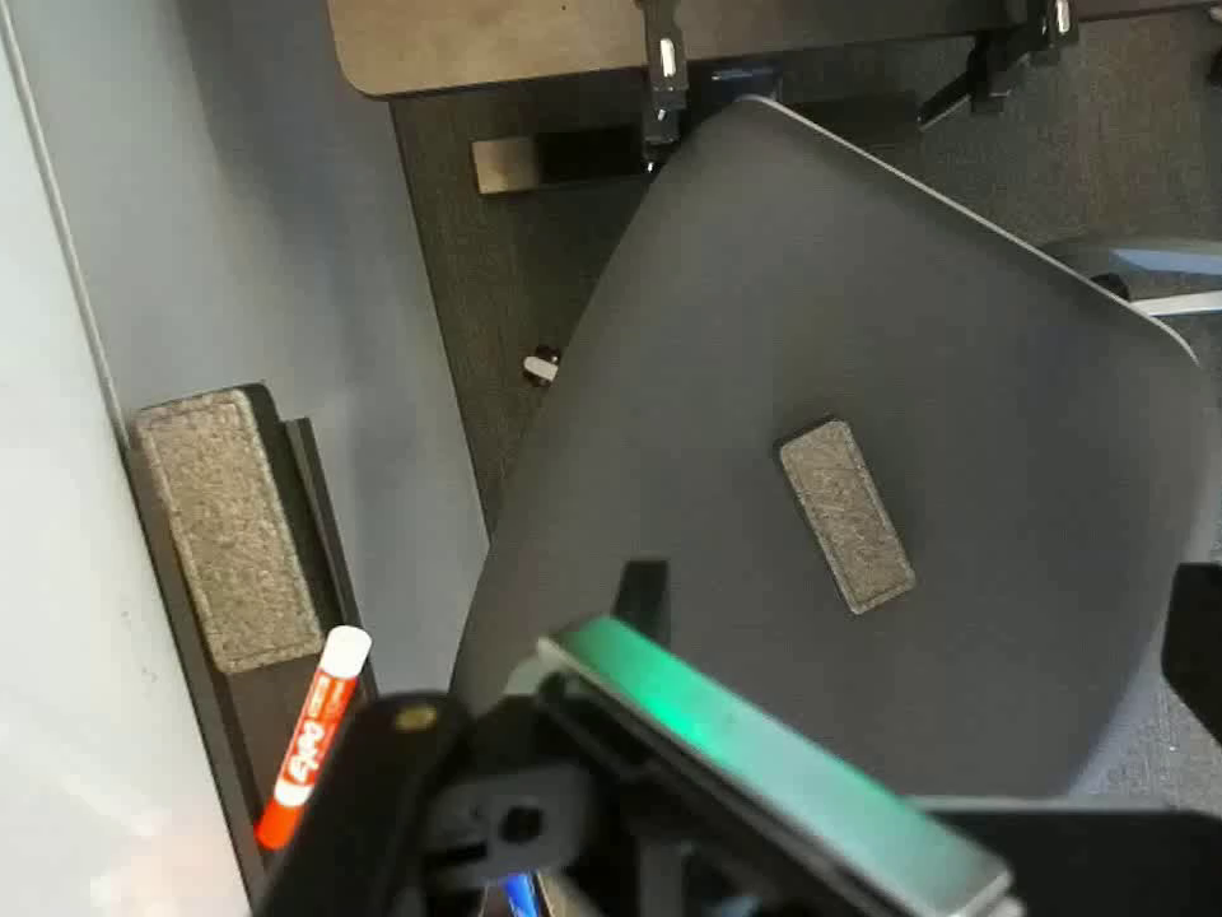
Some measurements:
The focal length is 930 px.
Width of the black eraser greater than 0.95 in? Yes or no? yes
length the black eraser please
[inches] 5
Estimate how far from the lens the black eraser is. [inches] 25
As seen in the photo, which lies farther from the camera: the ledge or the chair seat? chair seat
